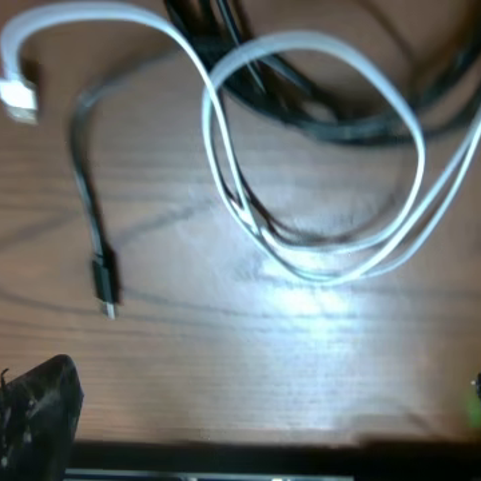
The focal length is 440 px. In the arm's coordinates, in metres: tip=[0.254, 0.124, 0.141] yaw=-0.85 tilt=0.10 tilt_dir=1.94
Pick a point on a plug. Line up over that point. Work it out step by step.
Plug: at (106, 269)
Going straight down, the gripper lands at: (297, 194)
Gap right in the image ~ -0.116 m
Gap up in the image ~ -0.051 m
Image right, in the arm's axes = (cos(yaw), sin(yaw)) = (cos(-0.85), sin(-0.85)) = (0.660, -0.751)
Image up, in the arm's axes = (-sin(yaw), cos(yaw)) = (0.751, 0.660)
Move = gap right * image right + gap up * image up = -0.116 * (0.660, -0.751) + (-0.051) * (0.751, 0.660) = (-0.115, 0.053) m
Target = tip + move = (0.254, 0.124) + (-0.115, 0.053) = (0.139, 0.177) m
Distance to move = sqrt((-0.115)**2 + 0.053**2) = 0.127 m
Already lined up (within 0.02 m)? 0.127 >= 0.02, so no
